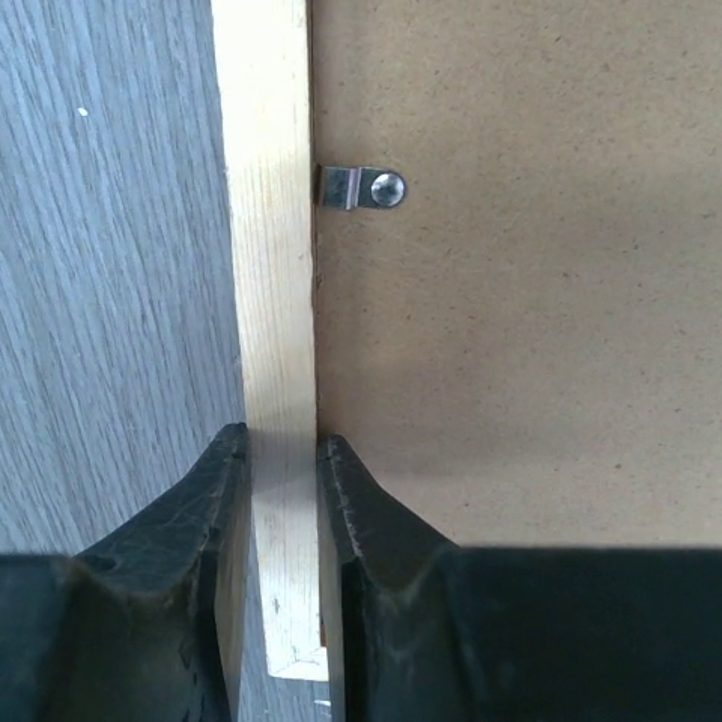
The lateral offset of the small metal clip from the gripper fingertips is 1.3 cm right.
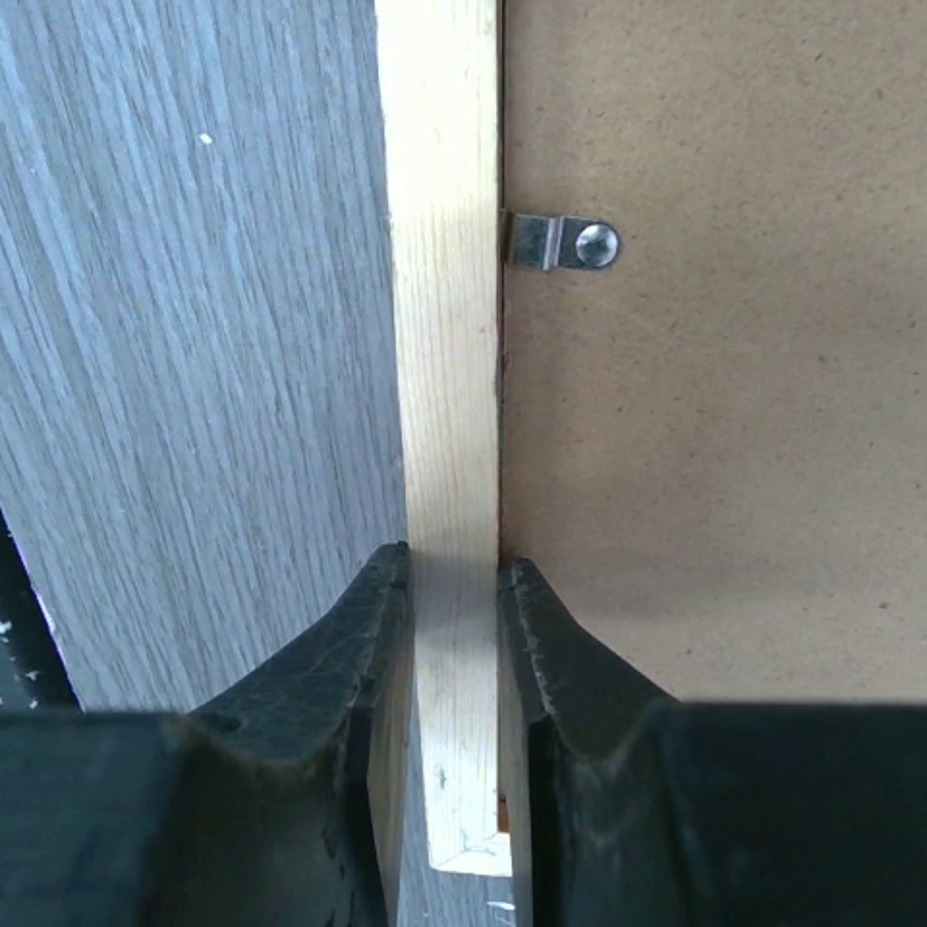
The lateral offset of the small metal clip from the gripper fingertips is 1.5 cm right.
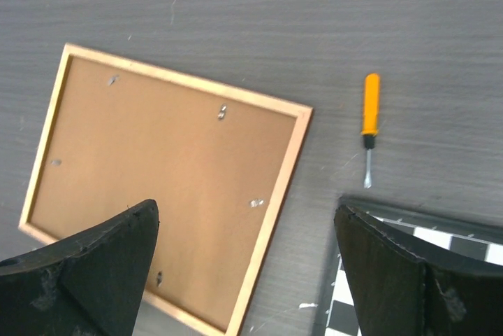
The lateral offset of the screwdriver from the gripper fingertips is 14.2 cm right.
